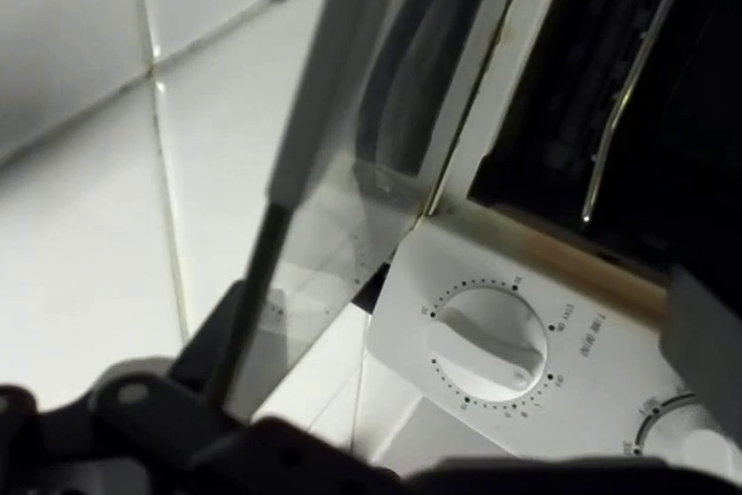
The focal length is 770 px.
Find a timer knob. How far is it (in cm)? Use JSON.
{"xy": [486, 332], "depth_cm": 27.4}
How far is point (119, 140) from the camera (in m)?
0.159
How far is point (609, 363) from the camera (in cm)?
25.7
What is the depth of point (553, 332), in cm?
26.6
